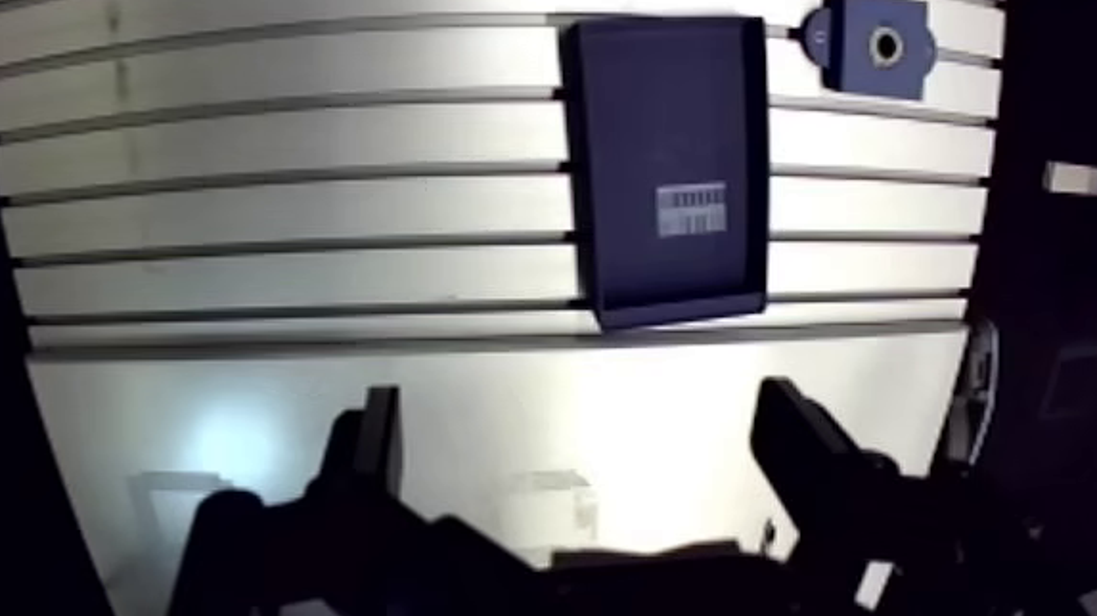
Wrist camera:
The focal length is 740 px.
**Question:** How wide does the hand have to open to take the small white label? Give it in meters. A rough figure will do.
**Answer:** about 0.04 m

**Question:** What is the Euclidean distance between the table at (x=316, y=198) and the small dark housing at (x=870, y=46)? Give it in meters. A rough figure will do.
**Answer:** about 0.40 m

